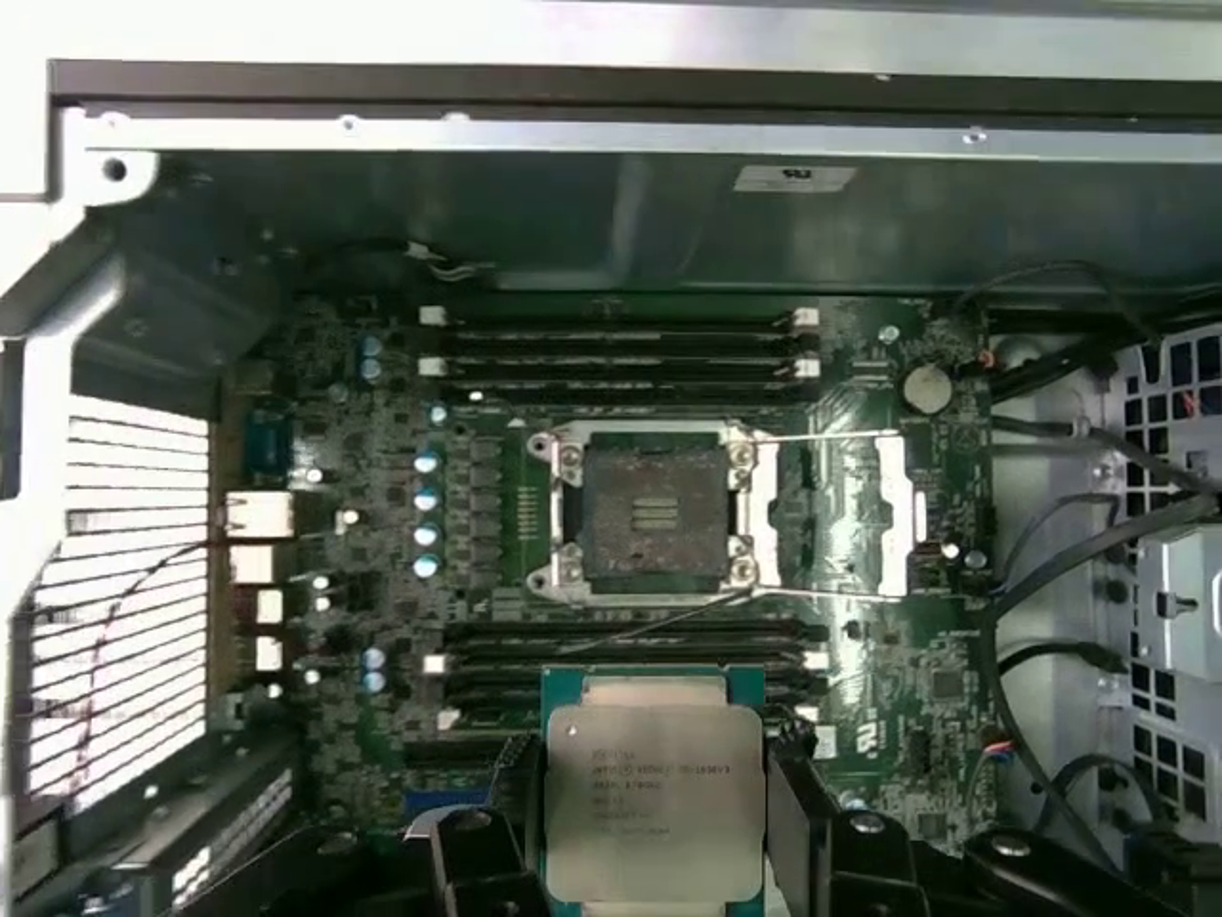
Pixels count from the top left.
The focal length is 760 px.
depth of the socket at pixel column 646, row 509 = 12 inches
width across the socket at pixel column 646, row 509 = 3 inches
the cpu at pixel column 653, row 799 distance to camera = 6 inches
